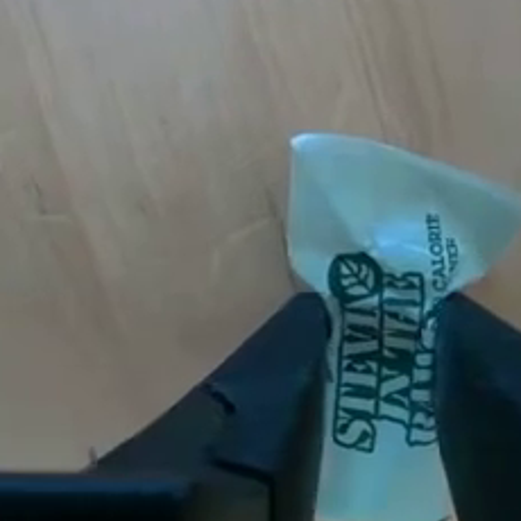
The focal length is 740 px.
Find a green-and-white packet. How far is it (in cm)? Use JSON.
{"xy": [402, 225], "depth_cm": 9.2}
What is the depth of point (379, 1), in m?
0.089
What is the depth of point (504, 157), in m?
0.092
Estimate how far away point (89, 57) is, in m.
0.090
